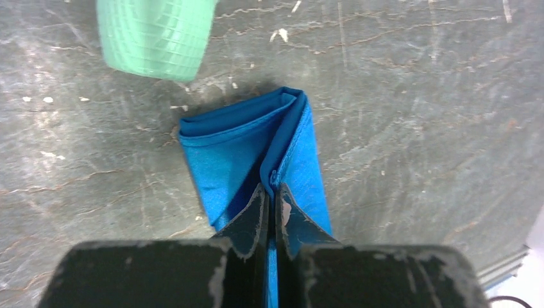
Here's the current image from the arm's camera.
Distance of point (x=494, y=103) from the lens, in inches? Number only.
11.9
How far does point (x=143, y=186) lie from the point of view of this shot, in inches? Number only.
6.3
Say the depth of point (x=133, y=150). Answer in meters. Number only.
0.151
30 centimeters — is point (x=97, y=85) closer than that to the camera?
yes
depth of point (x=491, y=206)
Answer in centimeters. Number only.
40.4
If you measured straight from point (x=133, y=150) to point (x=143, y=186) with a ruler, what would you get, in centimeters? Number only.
2.3
